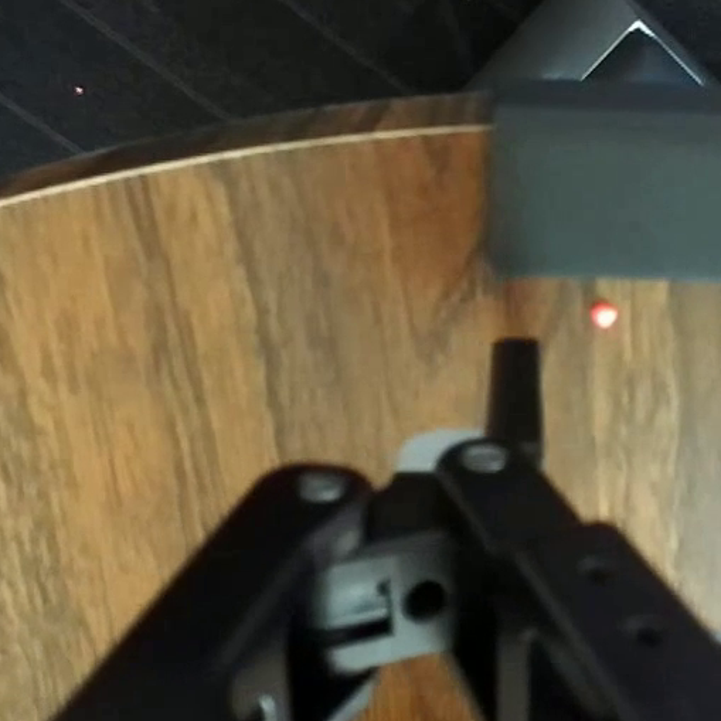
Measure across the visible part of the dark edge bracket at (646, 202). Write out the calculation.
Real size ≈ 3.2 cm
Endpoints: (645, 279), (650, 85)
Apparent size = √((650 - 645)² + (279 - 85)²) = 194 px
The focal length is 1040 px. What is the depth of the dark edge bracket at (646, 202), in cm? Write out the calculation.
Depth = focal length · real size / apparent size = 1040 · 3.2 / 194 = 17.2 cm
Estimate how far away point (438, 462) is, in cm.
12.3
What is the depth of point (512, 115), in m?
0.16
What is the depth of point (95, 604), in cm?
20.2
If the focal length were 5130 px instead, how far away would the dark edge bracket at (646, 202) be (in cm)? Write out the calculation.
Depth = focal length · real size / apparent size = 5130 · 3.2 / 194 = 84.6 cm
